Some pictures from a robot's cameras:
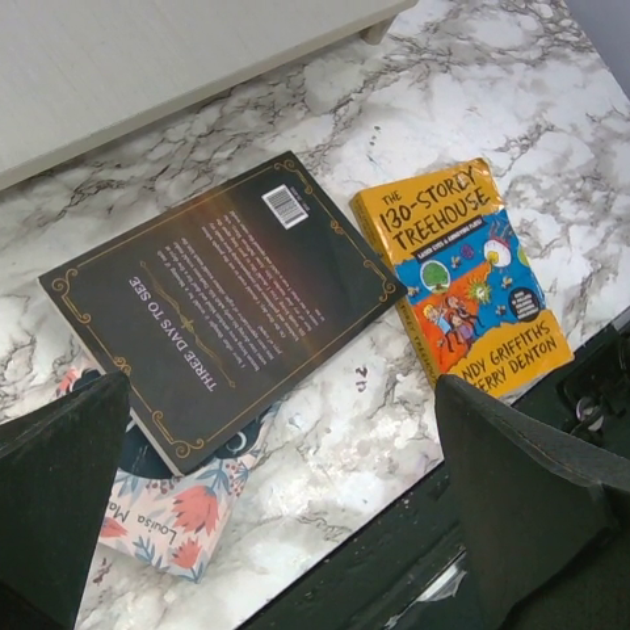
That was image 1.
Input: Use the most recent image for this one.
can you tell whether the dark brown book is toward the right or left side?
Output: left
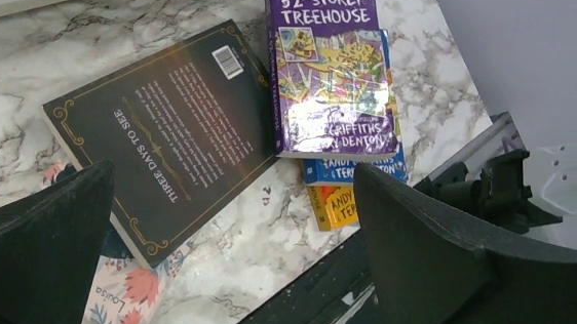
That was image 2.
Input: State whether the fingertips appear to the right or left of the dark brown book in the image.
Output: right
